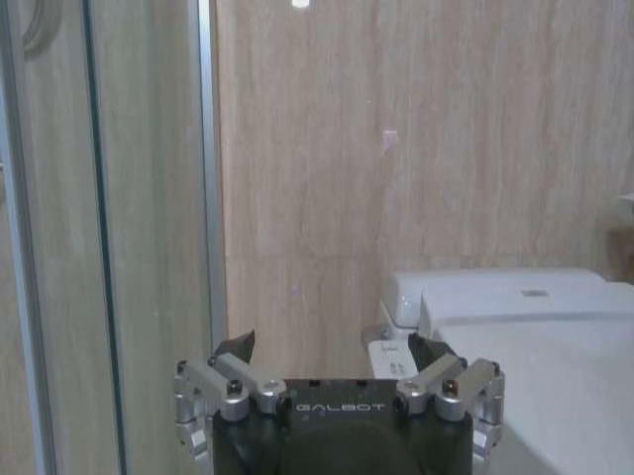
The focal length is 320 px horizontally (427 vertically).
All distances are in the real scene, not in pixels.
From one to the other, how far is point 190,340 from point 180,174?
278 millimetres

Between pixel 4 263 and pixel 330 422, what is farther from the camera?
pixel 4 263

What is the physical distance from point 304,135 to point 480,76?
41.6cm

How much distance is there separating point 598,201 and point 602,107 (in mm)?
167

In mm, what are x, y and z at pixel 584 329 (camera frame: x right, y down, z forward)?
(391, 96, 472)

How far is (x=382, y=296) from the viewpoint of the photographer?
28.76 inches

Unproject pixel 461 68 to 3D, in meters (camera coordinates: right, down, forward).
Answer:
(0.320, -0.297, 0.728)

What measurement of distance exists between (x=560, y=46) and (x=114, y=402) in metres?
1.015

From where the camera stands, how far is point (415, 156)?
74.8 cm

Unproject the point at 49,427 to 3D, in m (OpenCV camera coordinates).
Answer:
(-0.290, 0.149, 0.341)

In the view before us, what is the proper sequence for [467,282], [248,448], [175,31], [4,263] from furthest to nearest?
[4,263] → [175,31] → [467,282] → [248,448]

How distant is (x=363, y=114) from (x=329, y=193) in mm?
156

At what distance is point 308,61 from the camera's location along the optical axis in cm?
72.9

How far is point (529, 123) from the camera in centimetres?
75.1

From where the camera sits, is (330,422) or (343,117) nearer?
(330,422)

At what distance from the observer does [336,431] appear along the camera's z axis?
0.117 m

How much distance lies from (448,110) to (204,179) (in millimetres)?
567

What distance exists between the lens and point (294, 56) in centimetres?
72.9

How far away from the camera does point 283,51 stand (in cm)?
72.9

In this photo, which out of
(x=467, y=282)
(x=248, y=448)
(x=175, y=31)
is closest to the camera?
(x=248, y=448)

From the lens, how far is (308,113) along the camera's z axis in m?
0.736

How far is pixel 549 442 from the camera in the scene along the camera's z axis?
13.82 inches
